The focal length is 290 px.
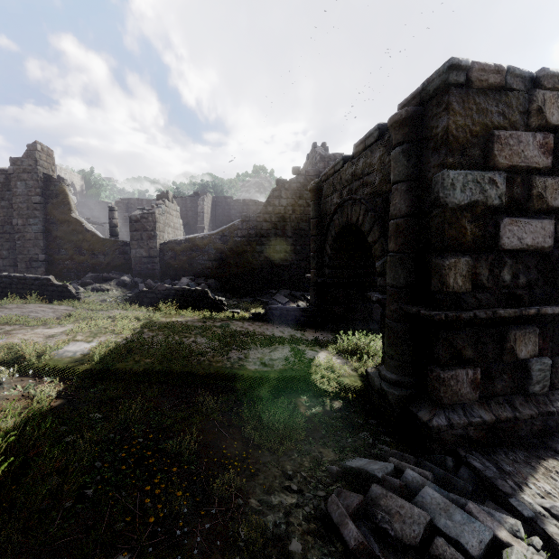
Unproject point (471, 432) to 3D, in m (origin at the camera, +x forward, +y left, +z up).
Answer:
(4.68, -3.12, -2.47)

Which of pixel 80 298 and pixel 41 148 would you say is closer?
pixel 80 298

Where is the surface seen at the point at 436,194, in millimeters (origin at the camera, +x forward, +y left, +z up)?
(4508, -2463, 1331)

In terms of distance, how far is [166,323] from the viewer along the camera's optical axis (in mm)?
8179

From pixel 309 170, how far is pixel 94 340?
1266 centimetres

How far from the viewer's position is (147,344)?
639cm

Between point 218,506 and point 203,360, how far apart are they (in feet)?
10.4

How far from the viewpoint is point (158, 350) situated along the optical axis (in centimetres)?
608

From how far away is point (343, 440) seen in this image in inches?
192

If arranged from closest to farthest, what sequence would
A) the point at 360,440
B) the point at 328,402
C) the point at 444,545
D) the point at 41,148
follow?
the point at 444,545 → the point at 360,440 → the point at 328,402 → the point at 41,148

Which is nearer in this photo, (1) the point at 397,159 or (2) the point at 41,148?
(1) the point at 397,159

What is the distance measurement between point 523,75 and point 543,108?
0.60 m

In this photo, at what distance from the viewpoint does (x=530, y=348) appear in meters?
4.87

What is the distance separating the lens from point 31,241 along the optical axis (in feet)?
47.6

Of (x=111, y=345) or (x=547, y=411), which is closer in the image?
(x=547, y=411)

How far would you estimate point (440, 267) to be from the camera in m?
4.56

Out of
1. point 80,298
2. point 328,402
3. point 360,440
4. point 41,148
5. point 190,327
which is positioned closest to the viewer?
point 360,440

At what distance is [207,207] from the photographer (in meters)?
31.2

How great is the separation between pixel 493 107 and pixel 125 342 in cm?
816

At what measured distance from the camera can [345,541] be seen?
3.04m

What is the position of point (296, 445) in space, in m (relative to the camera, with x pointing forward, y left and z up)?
(4.56, -0.27, -2.62)

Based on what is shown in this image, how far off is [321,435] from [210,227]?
3078cm

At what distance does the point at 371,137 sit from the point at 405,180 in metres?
2.11
